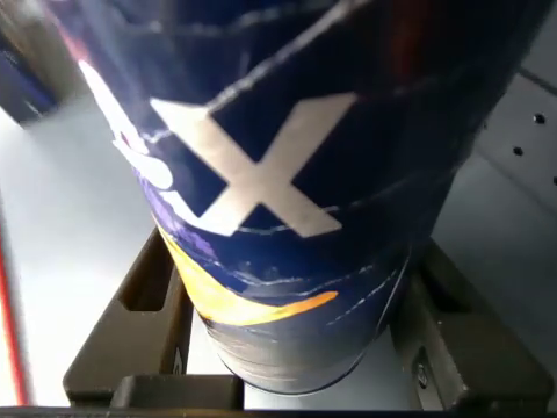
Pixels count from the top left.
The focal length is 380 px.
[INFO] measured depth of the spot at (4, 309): 230 mm
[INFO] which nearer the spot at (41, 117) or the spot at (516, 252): The spot at (516, 252)
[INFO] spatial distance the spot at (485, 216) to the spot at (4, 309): 298 mm
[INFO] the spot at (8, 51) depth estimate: 257 mm
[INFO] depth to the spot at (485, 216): 227 mm
